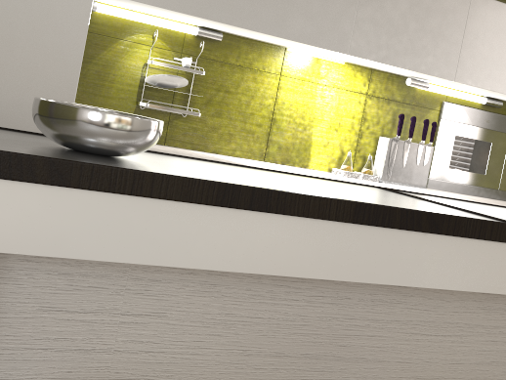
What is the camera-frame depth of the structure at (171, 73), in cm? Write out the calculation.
Opposite edges: (158, 29), (158, 111)
True span parallel to the image plane ≈ 35.3 cm
Span in pixels = 111 - 29 = 82 px
Focal length ≈ 870 px
Distance from the camera = focal length · true span / span in pixels = 870 · 35.3 / 82 = 374.5 cm
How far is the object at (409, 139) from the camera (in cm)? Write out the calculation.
Opposite edges: (413, 116), (403, 166)
True span parallel to the image plane ≈ 25.4 cm
Span in pixels = √((413 - 403)² + (166 - 116)²) = 51 px
Distance from the camera = focal length · true span / span in pixels = 870 · 25.4 / 51 = 433.3 cm
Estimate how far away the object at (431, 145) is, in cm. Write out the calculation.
Opposite edges: (435, 121), (426, 164)
True span parallel to the image plane ≈ 21.9 cm
Span in pixels = √((435 - 426)² + (164 - 121)²) = 44 px
Distance from the camera = focal length · true span / span in pixels = 870 · 21.9 / 44 = 433.0 cm
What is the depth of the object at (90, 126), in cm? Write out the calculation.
Opposite edges: (32, 116), (158, 141)
True span parallel to the image plane ≈ 30.7 cm
Span in pixels = √((158 - 32)² + (141 - 116)²) = 128 px
Distance from the camera = focal length · true span / span in pixels = 870 · 30.7 / 128 = 208.7 cm
